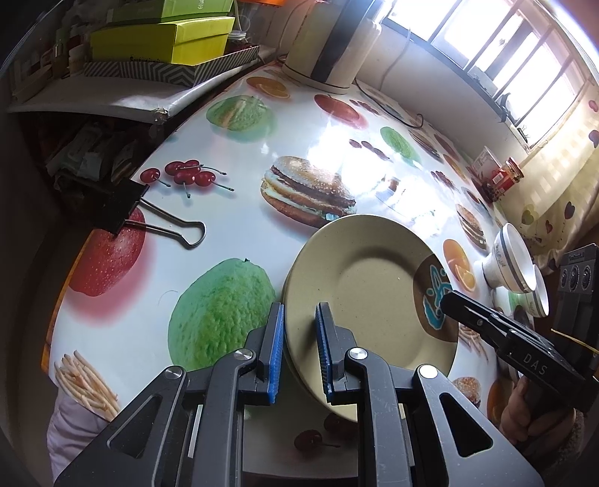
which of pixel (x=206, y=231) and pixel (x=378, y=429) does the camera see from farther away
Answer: pixel (x=206, y=231)
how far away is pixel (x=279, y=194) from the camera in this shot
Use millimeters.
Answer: 197
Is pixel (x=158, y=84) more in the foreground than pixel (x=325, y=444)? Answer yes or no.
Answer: No
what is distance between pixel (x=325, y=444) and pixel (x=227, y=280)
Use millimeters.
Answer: 134
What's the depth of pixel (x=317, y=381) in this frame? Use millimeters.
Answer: 109
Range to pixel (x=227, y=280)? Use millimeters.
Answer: 149
